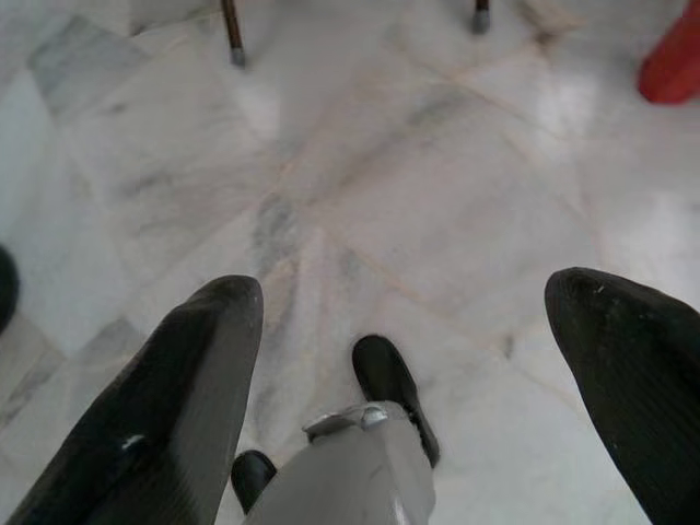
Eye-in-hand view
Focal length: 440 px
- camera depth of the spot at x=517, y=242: 62 cm.
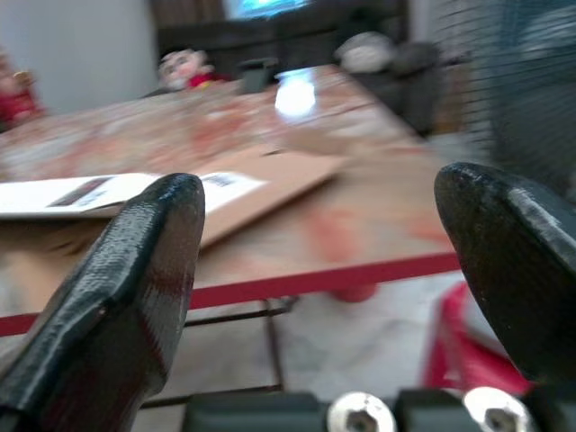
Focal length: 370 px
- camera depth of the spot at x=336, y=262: 23 cm.
